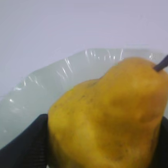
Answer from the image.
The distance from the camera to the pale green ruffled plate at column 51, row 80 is 0.22 m.
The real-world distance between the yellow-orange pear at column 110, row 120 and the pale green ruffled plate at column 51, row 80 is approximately 0.14 m.
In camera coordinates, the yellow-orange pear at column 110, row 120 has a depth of 0.09 m.
